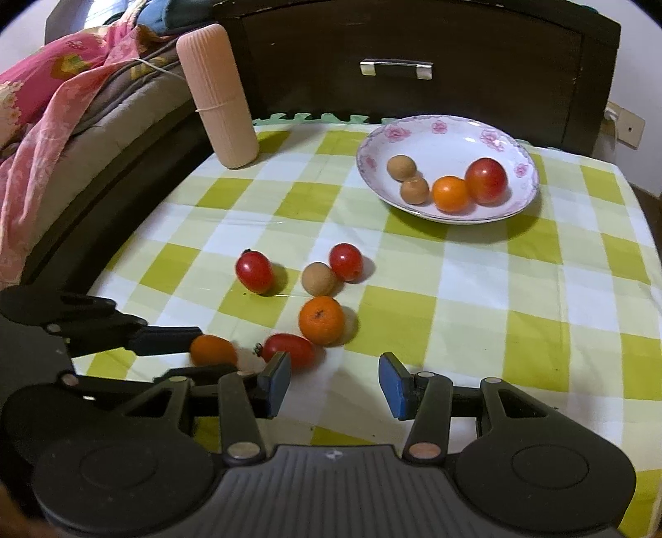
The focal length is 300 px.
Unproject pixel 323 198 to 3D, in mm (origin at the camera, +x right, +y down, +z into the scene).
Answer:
(-10, -91, 305)

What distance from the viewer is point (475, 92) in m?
0.296

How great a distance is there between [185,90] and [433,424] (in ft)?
1.624

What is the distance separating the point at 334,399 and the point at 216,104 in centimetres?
31.9

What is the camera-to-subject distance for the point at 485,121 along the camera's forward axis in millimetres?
321

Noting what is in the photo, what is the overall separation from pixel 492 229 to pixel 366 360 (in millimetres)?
164

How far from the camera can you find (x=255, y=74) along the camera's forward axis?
1.275ft

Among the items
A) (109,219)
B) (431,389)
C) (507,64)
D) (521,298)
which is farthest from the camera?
(109,219)

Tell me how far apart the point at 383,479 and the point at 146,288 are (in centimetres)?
29.8

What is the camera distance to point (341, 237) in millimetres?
272

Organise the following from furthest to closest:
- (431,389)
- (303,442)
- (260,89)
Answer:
1. (260,89)
2. (303,442)
3. (431,389)

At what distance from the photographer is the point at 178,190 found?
0.357m

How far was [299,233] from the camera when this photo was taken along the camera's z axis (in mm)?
282

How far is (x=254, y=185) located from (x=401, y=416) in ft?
1.018

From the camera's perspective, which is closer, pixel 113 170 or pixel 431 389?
pixel 431 389

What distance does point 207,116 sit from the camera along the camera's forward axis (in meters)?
0.295

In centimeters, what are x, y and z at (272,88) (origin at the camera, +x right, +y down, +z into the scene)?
(-9.4, -31.2, 40.4)

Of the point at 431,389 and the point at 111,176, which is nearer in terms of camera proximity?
the point at 431,389

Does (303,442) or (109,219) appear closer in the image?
(303,442)

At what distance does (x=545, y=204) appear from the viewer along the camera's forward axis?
0.253 m

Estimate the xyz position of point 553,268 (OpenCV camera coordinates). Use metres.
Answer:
(0.188, -0.016, 0.215)

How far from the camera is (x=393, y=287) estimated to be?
0.774ft

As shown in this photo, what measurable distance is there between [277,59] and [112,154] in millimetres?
267
